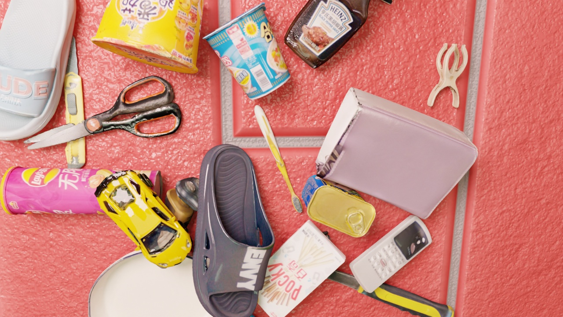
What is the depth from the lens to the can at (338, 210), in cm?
63.5
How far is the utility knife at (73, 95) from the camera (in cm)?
60.4
